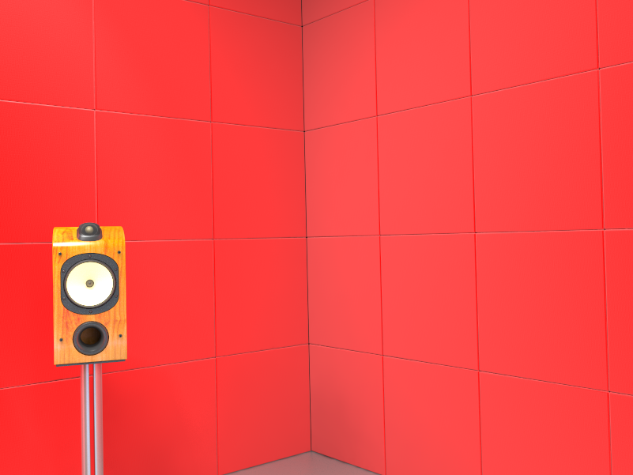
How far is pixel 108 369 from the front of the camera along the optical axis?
2705 mm

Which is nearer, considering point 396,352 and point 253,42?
point 396,352

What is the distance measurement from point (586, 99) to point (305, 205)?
58.3 inches

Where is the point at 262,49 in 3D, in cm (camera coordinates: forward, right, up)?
(317, -24, 85)

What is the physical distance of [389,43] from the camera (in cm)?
285

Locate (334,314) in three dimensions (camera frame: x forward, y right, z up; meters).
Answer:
(3.15, 0.08, -0.34)

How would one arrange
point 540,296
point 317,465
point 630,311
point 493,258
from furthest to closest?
1. point 317,465
2. point 493,258
3. point 540,296
4. point 630,311

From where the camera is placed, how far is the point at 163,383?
9.32 ft

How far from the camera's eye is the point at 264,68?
10.4 ft

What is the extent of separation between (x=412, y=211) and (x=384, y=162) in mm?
258

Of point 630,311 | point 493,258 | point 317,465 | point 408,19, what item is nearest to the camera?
point 630,311

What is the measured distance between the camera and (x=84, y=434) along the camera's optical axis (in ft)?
7.03

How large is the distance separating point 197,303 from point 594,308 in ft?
5.15

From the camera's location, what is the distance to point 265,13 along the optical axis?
3.18 meters

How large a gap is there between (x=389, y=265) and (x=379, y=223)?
0.61 feet

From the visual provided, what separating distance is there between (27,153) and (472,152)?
62.9 inches

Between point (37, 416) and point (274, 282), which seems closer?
point (37, 416)

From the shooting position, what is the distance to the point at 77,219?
2638mm

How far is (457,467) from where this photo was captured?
2.61 m

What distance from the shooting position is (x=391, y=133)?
2850 mm

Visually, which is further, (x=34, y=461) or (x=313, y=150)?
(x=313, y=150)

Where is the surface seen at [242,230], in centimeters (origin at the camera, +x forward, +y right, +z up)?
(308, -32, 3)

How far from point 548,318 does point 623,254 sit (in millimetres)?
345
